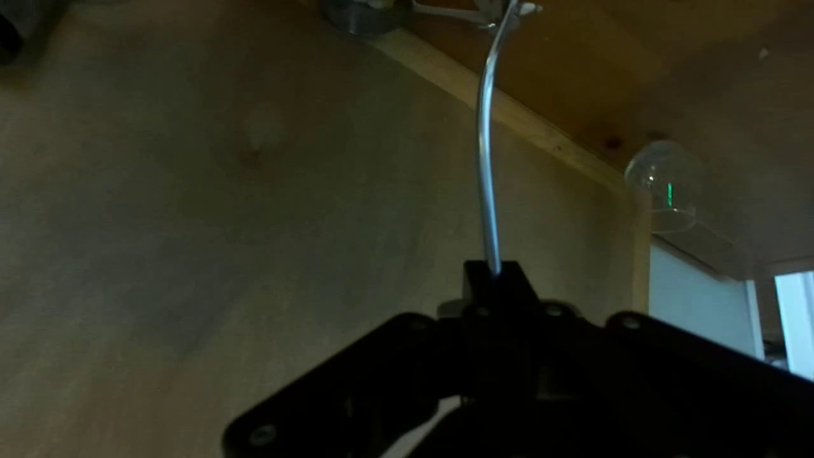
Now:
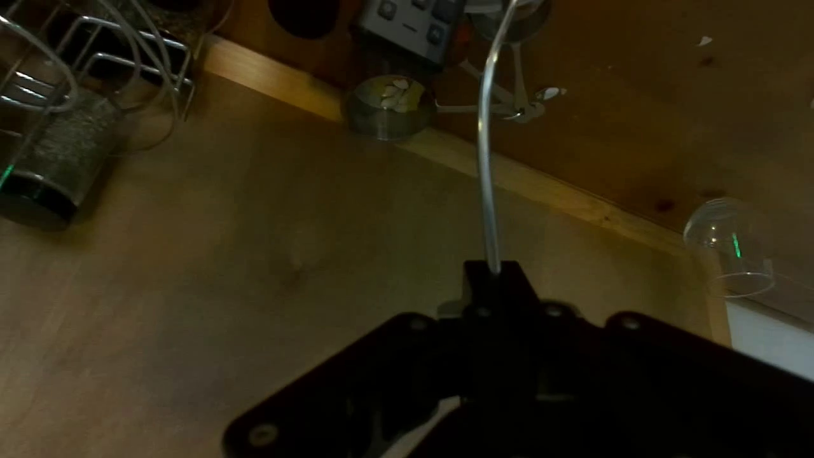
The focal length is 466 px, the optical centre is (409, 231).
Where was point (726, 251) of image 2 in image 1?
[660, 194]
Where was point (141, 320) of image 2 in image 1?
[92, 176]
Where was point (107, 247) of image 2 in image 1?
[55, 97]
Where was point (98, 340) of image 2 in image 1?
[46, 190]
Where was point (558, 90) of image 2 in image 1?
[535, 7]
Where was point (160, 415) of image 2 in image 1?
[111, 270]
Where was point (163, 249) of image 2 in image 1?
[117, 108]
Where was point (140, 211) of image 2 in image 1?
[92, 64]
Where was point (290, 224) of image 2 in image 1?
[252, 104]
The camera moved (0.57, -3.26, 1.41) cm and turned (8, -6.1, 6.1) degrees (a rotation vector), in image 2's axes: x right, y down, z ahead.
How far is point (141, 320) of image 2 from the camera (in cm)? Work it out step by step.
Same point in image 1: (92, 176)
Lens distortion: small
With the camera's turn undone = (92, 176) rotated by (-8, 6.1, -6.1) degrees = (160, 272)
Disparity in y = 272 - 320 = -48 px
Pixels from centre = 272 - 231 = 41 px
Depth = (focal length * move down - pixels from centre * move ahead) / disparity = (466 * (-3.26) - 41 * 1.41) / (-48) = (-1519.16 - 57.81) / (-48) = -1576.97 / (-48) = 32.9 cm
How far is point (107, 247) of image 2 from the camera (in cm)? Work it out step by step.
Same point in image 1: (55, 97)
Lens distortion: small
With the camera's turn undone = (55, 97) rotated by (-8, 6.1, -6.1) degrees = (127, 204)
Disparity in y = 204 - 247 = -43 px
Pixels from centre = 204 - 231 = -27 px
Depth = (focal length * move down - pixels from centre * move ahead) / disparity = (466 * (-3.26) - (-27) * 1.41) / (-43) = (-1519.16 - (-38.07)) / (-43) = -1481.09 / (-43) = 34.4 cm
